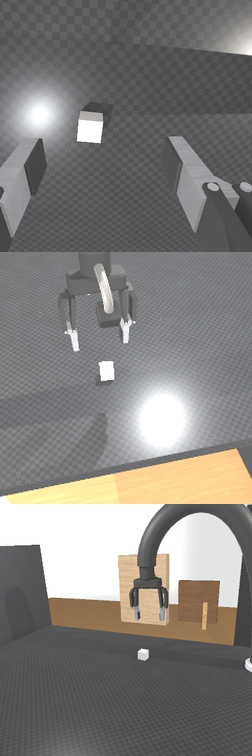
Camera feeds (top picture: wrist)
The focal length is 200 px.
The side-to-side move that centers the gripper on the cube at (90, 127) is 0.7 inches left.
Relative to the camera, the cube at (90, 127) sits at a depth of 9.7 inches.
